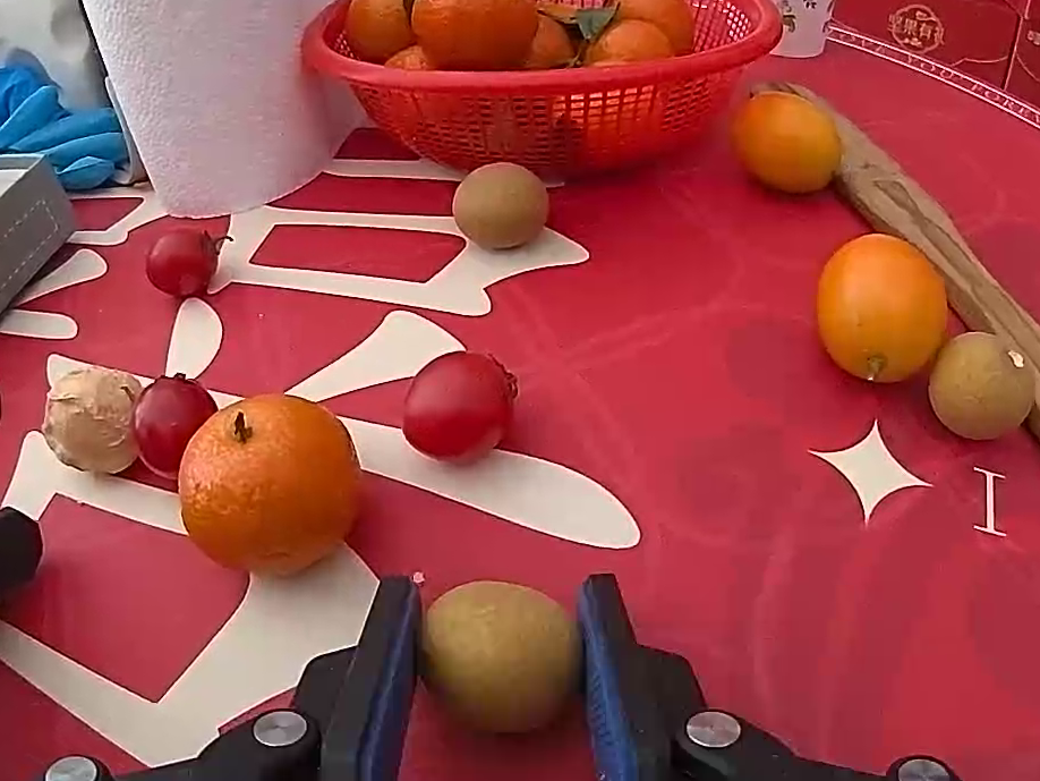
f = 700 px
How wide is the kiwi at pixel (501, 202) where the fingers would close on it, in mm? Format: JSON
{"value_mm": 27}
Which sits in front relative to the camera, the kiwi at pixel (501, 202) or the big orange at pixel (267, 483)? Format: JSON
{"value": "big orange"}
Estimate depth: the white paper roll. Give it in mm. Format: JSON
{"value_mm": 179}
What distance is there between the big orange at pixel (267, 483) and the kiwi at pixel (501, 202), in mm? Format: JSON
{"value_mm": 105}
